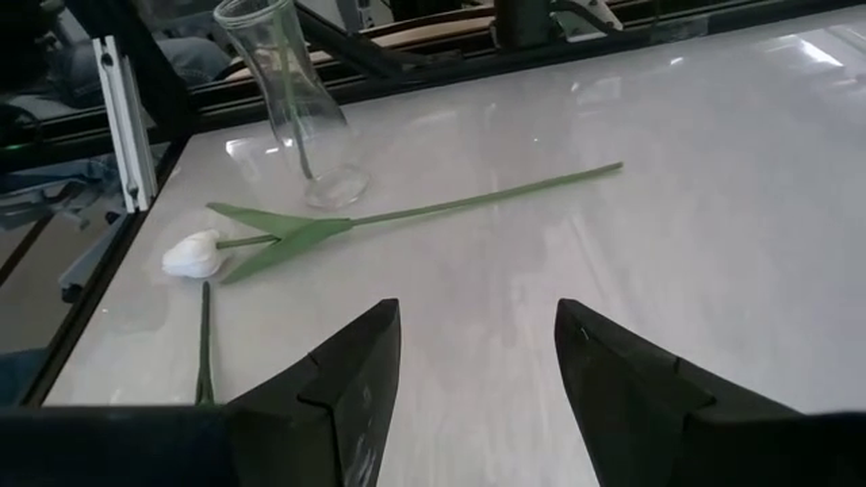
Query: If this photo were flipped left-to-right, would the stem at 573,177 be to the left or right of the leaf at 320,229? Format: JSON
Result: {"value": "left"}
Query: Would turning the camera right reduce the error in centring the stem at 573,177? Format: JSON
Result: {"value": "yes"}
Query: If this photo were cut into a left photo and a right photo, which one, right or left, would the white tulip at 191,259 mostly fit into? Format: JSON
Result: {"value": "left"}
